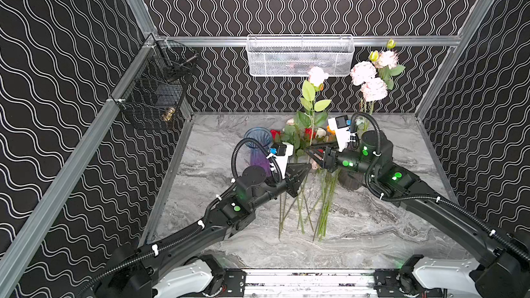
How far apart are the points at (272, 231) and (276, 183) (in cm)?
31.1
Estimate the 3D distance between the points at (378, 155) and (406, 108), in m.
0.845
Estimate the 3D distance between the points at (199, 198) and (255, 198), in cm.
45.3
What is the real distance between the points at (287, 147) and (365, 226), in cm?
47.3
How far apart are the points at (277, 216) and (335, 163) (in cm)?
38.2
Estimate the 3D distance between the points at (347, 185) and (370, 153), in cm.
43.3
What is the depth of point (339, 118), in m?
0.628
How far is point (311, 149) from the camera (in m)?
0.705
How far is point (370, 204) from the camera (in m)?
0.924
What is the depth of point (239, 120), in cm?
119.4
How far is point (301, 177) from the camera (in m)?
0.695
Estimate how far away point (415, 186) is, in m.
0.529
